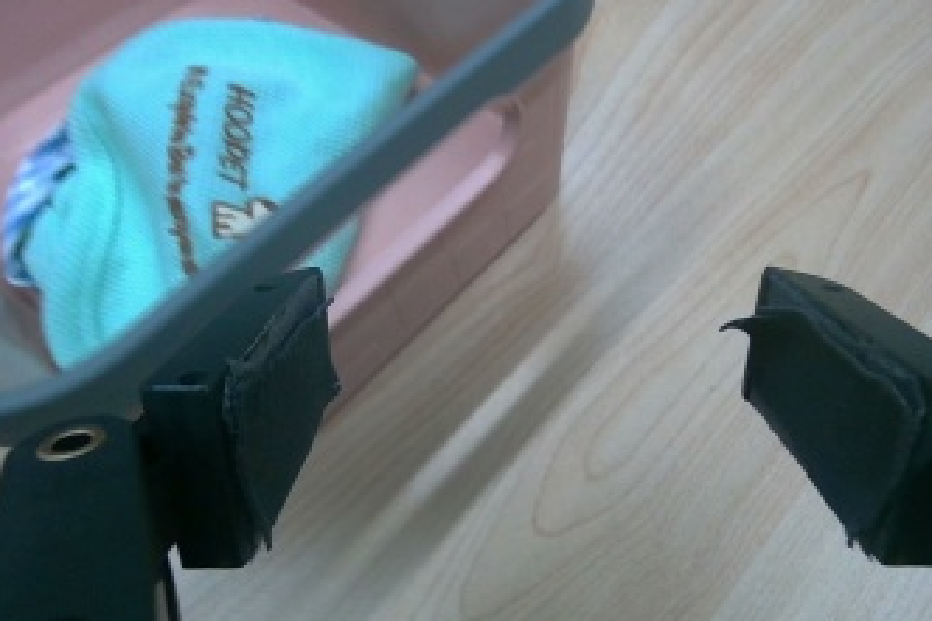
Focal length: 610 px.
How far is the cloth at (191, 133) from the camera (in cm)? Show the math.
Real span ≈ 14.2 cm
Edges: (16, 275), (318, 32)
Apparent span = √((318 − 16)² + (275 − 32)²) = 388 px
Distance from the camera = focal length × real span / apparent span = 610 × 14.2 / 388 = 22.3 cm
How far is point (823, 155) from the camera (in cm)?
23.2
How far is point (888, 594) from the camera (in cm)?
16.1
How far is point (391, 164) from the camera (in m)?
0.134
